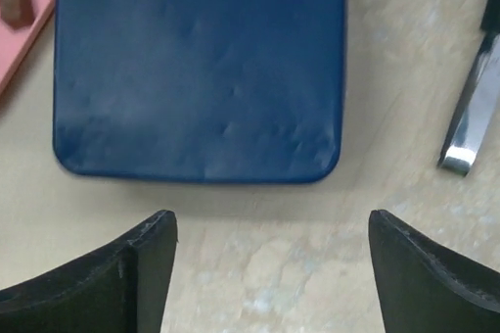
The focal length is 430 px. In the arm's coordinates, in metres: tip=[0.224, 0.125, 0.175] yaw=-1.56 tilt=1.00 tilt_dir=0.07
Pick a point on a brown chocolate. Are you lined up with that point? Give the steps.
Brown chocolate: pixel (17, 11)
Going straight down, the gripper lands at: (293, 218)
Error right in the image: about -0.212 m
Error up in the image: about 0.157 m
Image right, in the arm's axes = (cos(yaw), sin(yaw)) = (cos(-1.56), sin(-1.56)) = (0.011, -1.000)
Image up, in the arm's axes = (-sin(yaw), cos(yaw)) = (1.000, 0.011)
Move = error right * image right + error up * image up = -0.212 * (0.011, -1.000) + 0.157 * (1.000, 0.011) = (0.155, 0.214) m
New position = tip + move = (0.224, 0.125) + (0.155, 0.214) = (0.379, 0.339) m
Length of the move = sqrt(0.155^2 + 0.214^2) = 0.264 m
Lined up (within 0.02 m)? 0.264 >= 0.02, so no
